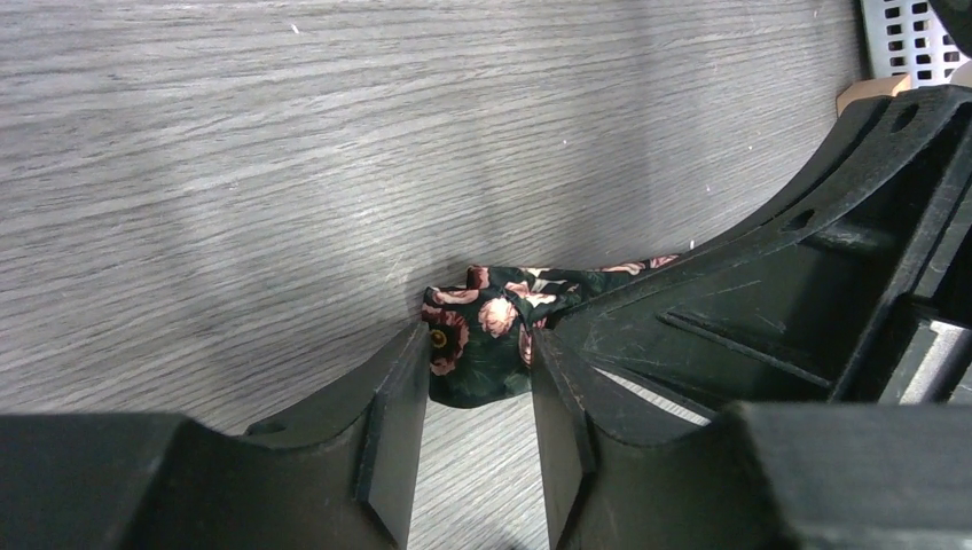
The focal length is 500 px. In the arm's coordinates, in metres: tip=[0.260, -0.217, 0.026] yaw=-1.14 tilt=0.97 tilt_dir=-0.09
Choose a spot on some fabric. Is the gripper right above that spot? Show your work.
Fabric: pixel (480, 314)
Going straight down, the gripper lands at: (472, 335)
Gap right in the image ≈ 0.003 m
Gap up in the image ≈ 0.006 m
Image right, in the arm's axes = (cos(yaw), sin(yaw)) = (cos(-1.14), sin(-1.14)) = (0.418, -0.909)
Image up, in the arm's axes = (-sin(yaw), cos(yaw)) = (0.909, 0.418)
Move = gap right · image right + gap up · image up = 0.003 · (0.418, -0.909) + 0.006 · (0.909, 0.418) = (0.007, 0.000) m
Goal = tip + move = (0.260, -0.217) + (0.007, 0.000) = (0.267, -0.217) m
Length of the move = √(0.007² + 0.000²) = 0.007 m
Lined up (within 0.02 m)? 0.007 < 0.02, so yes
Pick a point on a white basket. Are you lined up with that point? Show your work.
White basket: pixel (912, 48)
Going straight down, the gripper lands at: (472, 335)
Gap right in the image ≈ 0.308 m
Gap up in the image ≈ 0.146 m
Image right, in the arm's axes = (cos(yaw), sin(yaw)) = (cos(-1.14), sin(-1.14)) = (0.418, -0.909)
Image up, in the arm's axes = (-sin(yaw), cos(yaw)) = (0.909, 0.418)
Move = gap right · image right + gap up · image up = 0.308 · (0.418, -0.909) + 0.146 · (0.909, 0.418) = (0.261, -0.219) m
Goal = tip + move = (0.260, -0.217) + (0.261, -0.219) = (0.521, -0.436) m
Length of the move = √(0.261² + (-0.219)²) = 0.341 m
Lined up (within 0.02 m)? 0.341 ≥ 0.02, so no
